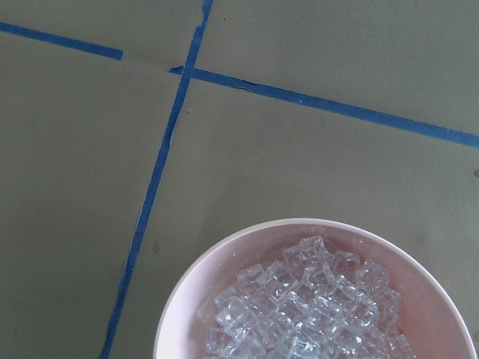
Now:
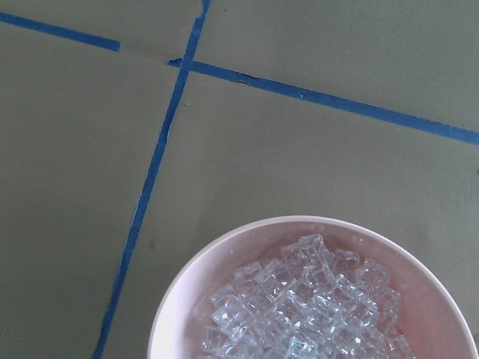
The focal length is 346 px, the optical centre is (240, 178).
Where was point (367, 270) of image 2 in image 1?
[366, 271]
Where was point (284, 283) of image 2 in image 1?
[285, 285]
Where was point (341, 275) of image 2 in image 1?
[342, 276]
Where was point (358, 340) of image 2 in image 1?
[359, 340]
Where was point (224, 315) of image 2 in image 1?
[228, 317]
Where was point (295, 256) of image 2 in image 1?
[296, 257]
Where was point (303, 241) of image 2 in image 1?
[304, 243]
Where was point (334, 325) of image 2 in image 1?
[335, 325]
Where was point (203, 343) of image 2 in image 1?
[207, 345]
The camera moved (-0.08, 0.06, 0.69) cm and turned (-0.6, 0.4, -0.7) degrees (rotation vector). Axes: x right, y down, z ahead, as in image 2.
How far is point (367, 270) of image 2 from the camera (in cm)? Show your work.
Match in image 1: (366, 271)
Lens distortion: small
Without the rotation = (366, 271) rotated by (0.6, -0.4, 0.7) degrees = (362, 268)
Shift in x = 362 - 367 = -5 px, too small to triangulate
Depth ≈ 26.0 cm
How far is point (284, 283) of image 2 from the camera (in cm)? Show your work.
Match in image 1: (285, 285)
Lens distortion: small
Without the rotation = (285, 285) rotated by (0.6, -0.4, 0.7) degrees = (281, 281)
Shift in x = 281 - 284 = -3 px, too small to triangulate
Depth ≈ 27.0 cm
